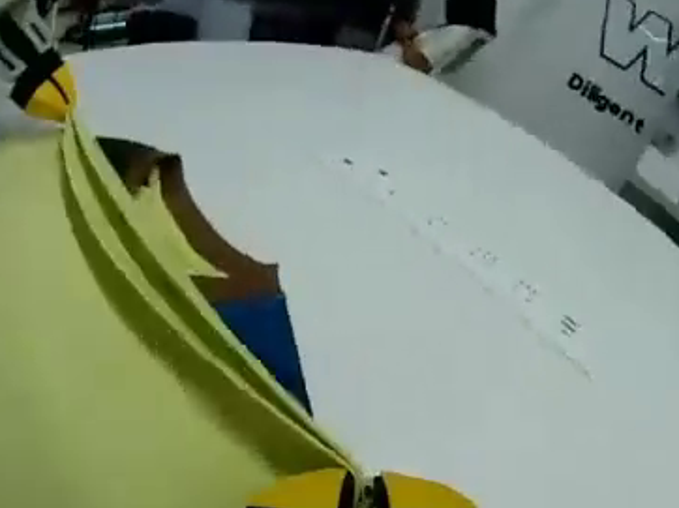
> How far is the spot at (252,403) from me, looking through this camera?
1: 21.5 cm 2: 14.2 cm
2
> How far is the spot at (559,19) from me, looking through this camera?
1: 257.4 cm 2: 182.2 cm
2
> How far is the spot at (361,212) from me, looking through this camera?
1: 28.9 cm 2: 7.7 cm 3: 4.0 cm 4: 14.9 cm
1
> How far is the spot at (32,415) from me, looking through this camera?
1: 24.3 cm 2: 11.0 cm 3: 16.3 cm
2
